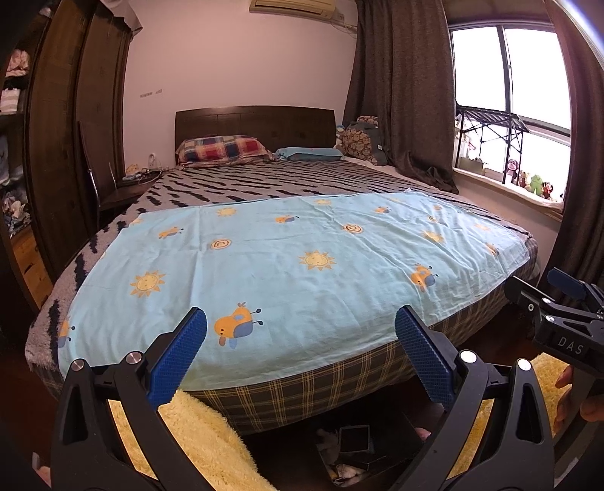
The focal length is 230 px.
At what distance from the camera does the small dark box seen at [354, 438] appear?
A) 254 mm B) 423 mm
B)
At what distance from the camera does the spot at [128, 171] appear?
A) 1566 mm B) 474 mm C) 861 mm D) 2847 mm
A)
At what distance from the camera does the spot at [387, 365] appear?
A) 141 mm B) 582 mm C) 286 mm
C)
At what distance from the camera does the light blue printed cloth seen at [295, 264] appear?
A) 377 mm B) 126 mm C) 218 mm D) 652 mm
A)
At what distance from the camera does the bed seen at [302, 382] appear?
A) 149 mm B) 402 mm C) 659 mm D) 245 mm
D)
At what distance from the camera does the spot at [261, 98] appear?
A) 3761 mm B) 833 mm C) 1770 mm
C)
